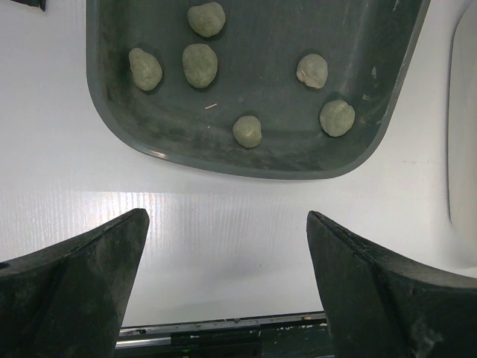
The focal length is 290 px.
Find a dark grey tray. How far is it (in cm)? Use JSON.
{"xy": [365, 37], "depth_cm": 29.1}
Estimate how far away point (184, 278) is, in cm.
33.9
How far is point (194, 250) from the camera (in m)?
0.33
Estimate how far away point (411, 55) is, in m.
0.25
